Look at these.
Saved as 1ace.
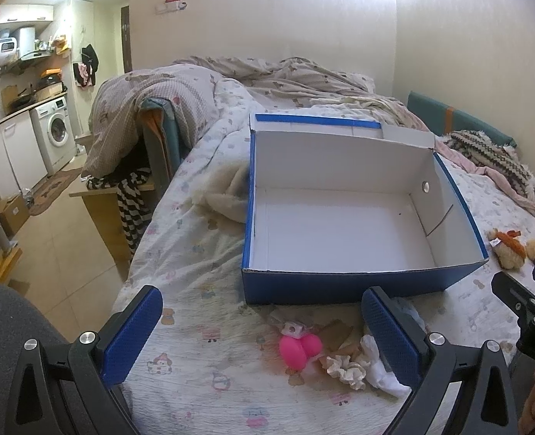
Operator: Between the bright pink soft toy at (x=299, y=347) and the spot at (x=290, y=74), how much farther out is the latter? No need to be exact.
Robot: 112 cm
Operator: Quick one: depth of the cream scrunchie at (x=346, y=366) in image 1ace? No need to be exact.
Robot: 23 cm
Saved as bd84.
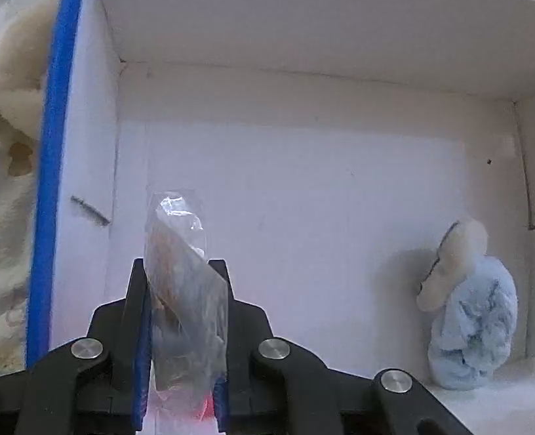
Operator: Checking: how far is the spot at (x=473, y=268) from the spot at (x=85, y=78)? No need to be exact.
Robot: 23 cm
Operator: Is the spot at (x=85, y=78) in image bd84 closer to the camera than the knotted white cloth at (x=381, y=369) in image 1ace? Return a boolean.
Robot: True
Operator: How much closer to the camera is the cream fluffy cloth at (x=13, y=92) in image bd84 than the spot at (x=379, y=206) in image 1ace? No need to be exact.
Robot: 21 cm
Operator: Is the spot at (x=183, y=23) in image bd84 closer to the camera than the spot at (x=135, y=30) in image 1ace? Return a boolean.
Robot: True
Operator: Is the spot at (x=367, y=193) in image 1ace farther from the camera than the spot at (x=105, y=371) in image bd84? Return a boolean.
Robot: True
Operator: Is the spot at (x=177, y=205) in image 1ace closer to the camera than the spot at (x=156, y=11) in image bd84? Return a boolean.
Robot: False
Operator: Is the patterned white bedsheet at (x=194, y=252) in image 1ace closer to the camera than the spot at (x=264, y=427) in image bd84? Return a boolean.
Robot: False
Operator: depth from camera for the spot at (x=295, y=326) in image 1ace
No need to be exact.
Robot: 25 cm
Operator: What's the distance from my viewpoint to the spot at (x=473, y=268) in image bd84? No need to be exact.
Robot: 22 cm
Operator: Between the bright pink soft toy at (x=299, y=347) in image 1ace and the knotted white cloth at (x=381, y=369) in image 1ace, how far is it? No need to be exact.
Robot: 10 cm
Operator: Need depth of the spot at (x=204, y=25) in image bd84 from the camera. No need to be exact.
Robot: 20 cm
